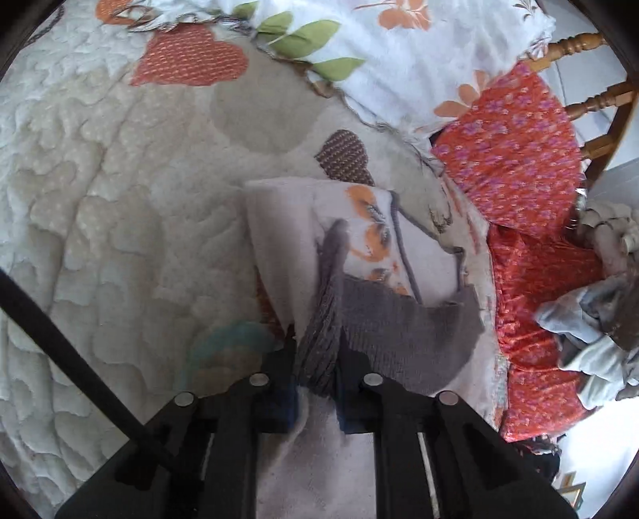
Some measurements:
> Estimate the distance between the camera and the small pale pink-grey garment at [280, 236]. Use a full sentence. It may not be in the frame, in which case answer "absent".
The range from the camera to the small pale pink-grey garment at [280, 236] is 4.7 inches.
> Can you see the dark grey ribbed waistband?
Yes
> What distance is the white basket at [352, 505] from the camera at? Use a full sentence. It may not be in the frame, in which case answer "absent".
absent
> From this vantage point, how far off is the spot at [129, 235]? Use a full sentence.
The scene depth at the spot at [129, 235] is 3.3 inches.
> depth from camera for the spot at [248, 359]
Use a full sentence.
From the lens, the spot at [248, 359] is about 4.4 inches away.
